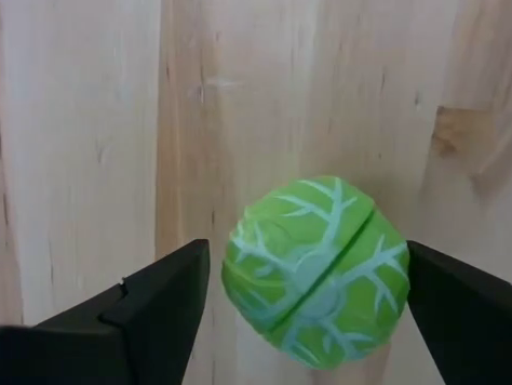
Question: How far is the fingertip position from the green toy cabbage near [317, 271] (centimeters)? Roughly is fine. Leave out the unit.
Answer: 2

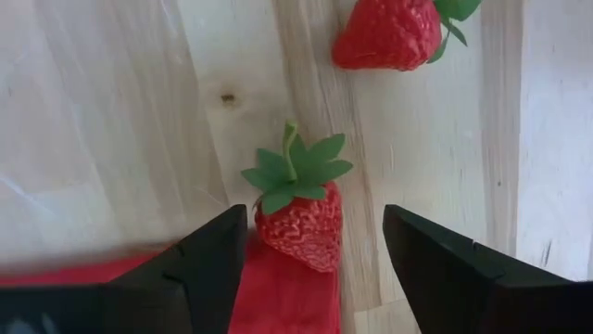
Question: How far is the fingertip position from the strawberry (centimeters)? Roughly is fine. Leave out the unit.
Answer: 1

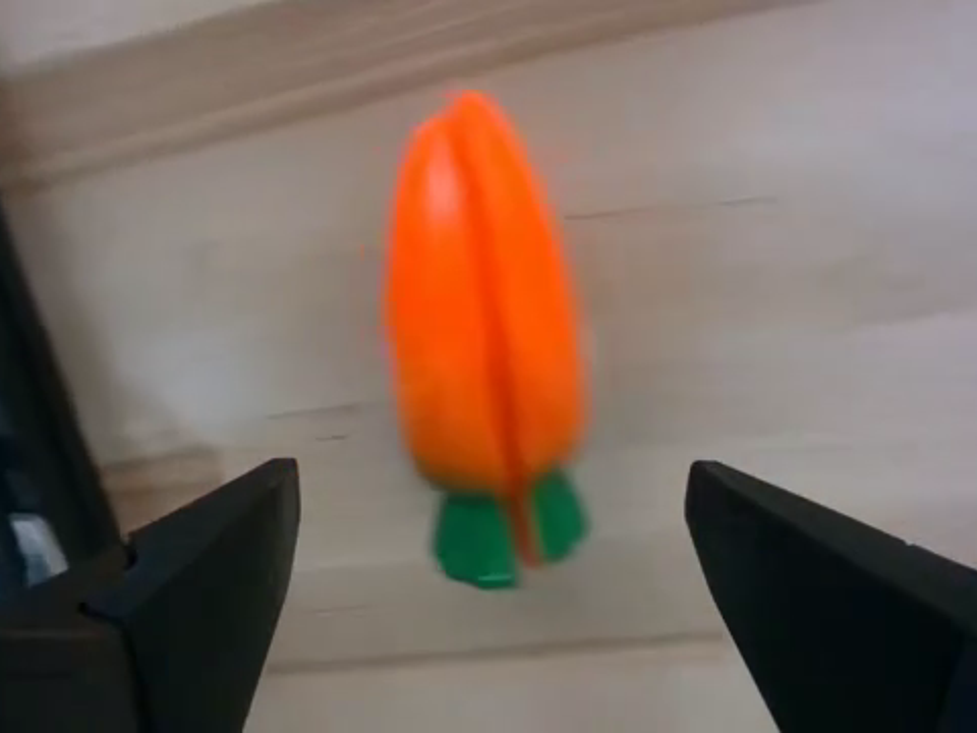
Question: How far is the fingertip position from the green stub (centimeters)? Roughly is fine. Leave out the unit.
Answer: 3

